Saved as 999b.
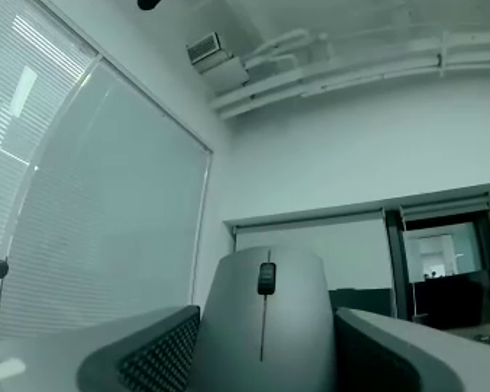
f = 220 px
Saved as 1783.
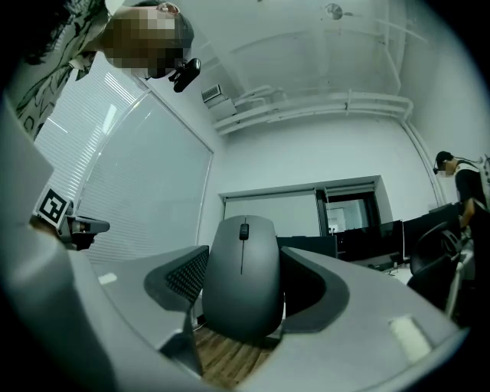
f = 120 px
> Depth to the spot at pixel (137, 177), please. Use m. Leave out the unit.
0.73
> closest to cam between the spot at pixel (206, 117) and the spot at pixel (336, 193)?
spot at pixel (336, 193)
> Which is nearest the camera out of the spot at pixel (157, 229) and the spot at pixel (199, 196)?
spot at pixel (157, 229)
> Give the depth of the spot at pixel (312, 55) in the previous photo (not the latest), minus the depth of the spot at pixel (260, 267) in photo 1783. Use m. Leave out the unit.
1.64
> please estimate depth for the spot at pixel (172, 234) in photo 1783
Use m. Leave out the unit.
0.98
